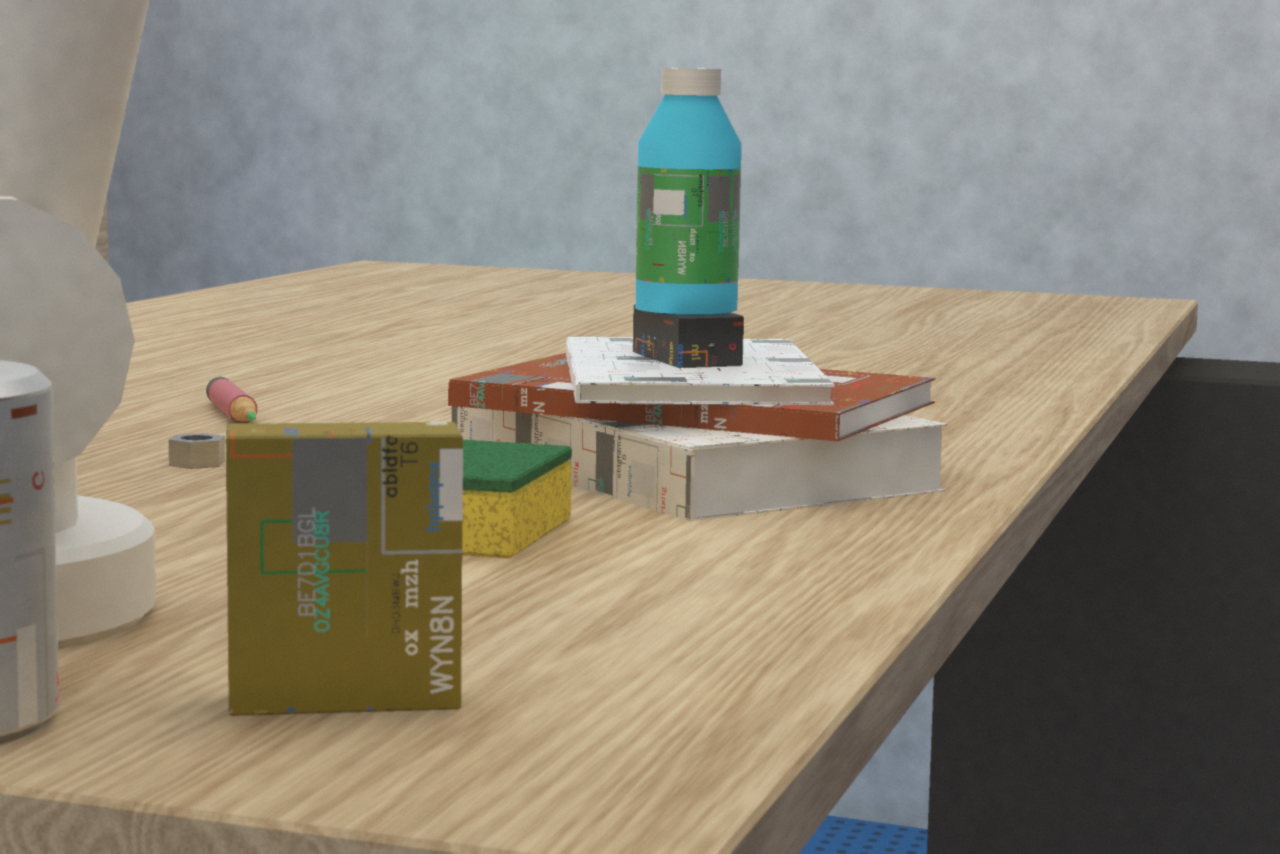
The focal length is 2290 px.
Distance of the marker seen at column 232, row 400 from the lens? Round it.
1.3 m
Distance of the box seen at column 344, row 567 from the lens? Round it.
0.7 m
Distance of the nut seen at column 196, row 450 from the lens? Round it.
1.2 m
Distance of the point at column 548, row 649 from the lens? Round it.
0.8 m
Distance of the point at column 1086, row 581 from the lens? Round it.
2.0 m
Distance of the point at column 1113, row 801 from the lens? Round it.
2.0 m
How far is the point at column 1223, row 313 from me, looking through this camera? Round it.
3.1 m
